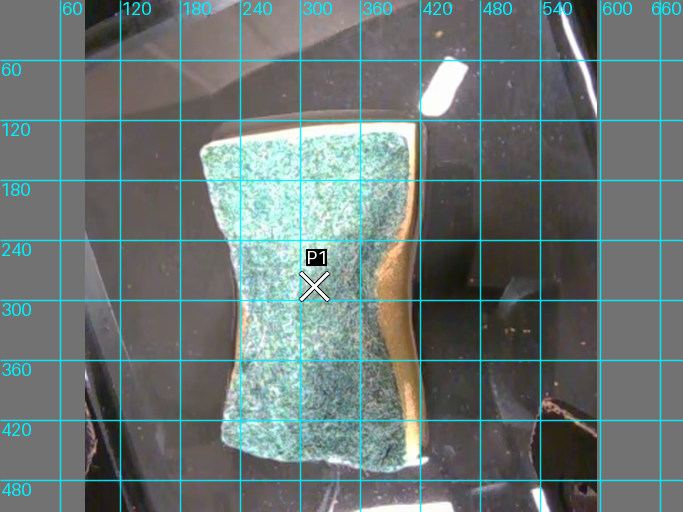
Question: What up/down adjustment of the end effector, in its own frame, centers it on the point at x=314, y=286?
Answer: Looks like 0.014 m up.

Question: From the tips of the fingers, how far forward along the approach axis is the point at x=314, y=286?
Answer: Approximately 0.034 m.

